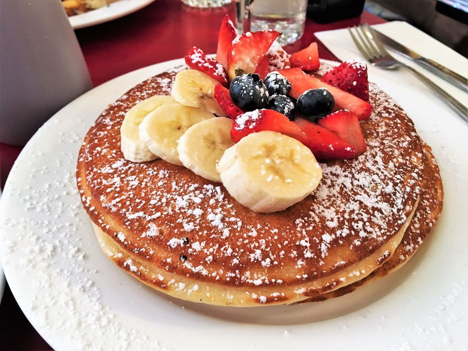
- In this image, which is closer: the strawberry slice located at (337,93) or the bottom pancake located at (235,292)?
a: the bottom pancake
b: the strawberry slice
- a
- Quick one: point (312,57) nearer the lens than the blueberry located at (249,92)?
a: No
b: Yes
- a
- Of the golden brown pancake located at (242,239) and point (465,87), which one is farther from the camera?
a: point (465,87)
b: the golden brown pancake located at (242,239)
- a
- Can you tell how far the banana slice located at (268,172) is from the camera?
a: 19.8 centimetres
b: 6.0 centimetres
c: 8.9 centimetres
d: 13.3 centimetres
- a
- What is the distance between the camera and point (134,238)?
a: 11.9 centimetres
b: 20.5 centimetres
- b
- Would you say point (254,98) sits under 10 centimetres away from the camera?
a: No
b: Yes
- a
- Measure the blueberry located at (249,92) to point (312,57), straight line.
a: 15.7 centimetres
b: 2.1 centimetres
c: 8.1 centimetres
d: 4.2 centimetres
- c
